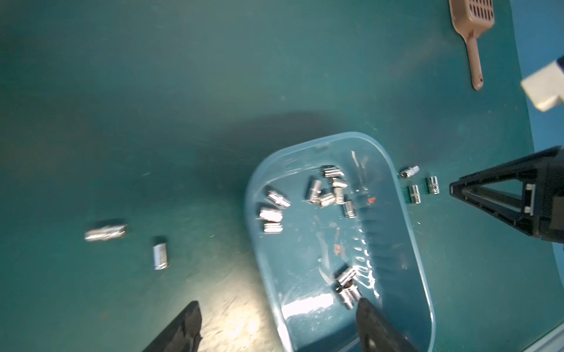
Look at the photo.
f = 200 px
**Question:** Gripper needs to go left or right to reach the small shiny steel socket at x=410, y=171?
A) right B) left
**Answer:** A) right

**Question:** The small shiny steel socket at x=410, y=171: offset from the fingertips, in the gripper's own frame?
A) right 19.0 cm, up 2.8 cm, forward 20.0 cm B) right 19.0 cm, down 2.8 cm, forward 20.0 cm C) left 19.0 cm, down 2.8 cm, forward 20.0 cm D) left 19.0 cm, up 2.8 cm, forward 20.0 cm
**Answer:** B) right 19.0 cm, down 2.8 cm, forward 20.0 cm

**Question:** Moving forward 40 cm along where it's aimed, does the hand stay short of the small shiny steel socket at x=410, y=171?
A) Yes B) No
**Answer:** B) No

